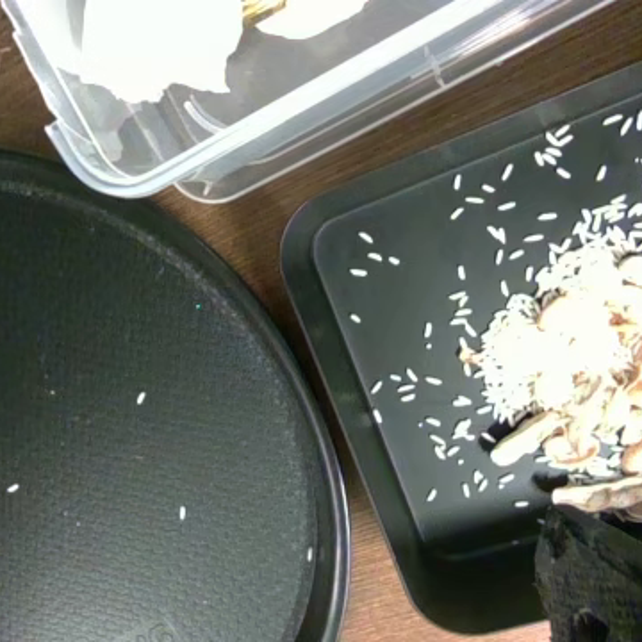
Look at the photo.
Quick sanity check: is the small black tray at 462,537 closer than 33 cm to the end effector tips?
Yes
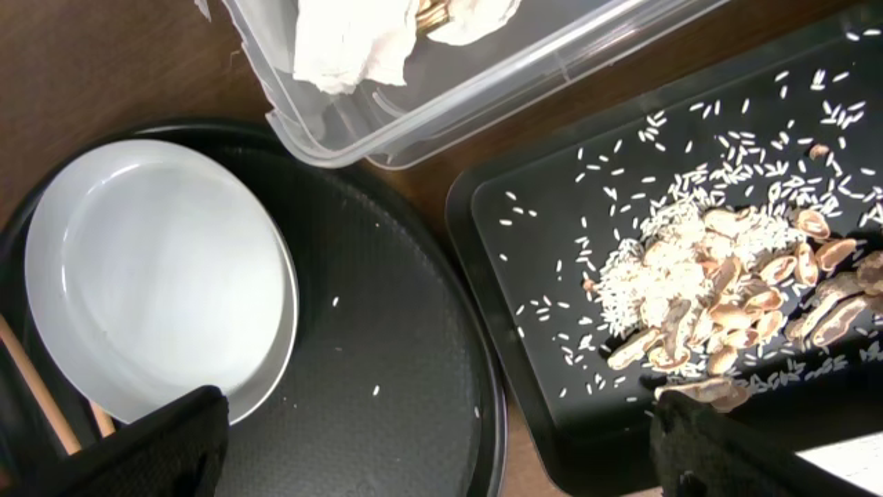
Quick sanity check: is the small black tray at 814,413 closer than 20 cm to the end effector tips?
No
